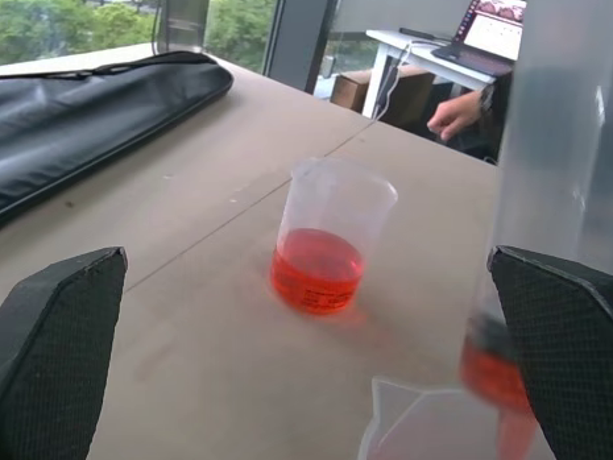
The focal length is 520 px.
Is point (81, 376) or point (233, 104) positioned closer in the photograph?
point (81, 376)

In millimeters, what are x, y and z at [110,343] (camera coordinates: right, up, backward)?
(-34, -20, -89)

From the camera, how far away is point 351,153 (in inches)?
24.65

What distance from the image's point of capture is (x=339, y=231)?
36.4 centimetres

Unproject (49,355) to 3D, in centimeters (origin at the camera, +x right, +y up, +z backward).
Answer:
(-3.3, -1.6, -6.6)

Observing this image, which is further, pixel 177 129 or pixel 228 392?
pixel 177 129

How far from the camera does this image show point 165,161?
1.613 feet

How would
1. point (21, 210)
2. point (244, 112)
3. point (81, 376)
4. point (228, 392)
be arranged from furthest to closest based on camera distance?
point (244, 112), point (21, 210), point (228, 392), point (81, 376)

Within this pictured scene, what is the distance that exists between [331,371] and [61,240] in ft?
0.669

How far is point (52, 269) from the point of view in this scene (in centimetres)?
8.3

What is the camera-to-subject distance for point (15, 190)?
356 mm

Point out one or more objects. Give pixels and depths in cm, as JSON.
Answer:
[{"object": "small cup", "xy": [330, 233], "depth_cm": 36.4}]

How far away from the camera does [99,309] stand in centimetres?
8.6

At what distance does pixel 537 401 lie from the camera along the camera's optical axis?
0.088 metres

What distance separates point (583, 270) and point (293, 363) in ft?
0.824

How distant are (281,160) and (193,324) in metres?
0.276

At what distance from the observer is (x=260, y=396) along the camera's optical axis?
29.0 centimetres

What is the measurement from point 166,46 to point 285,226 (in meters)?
0.469
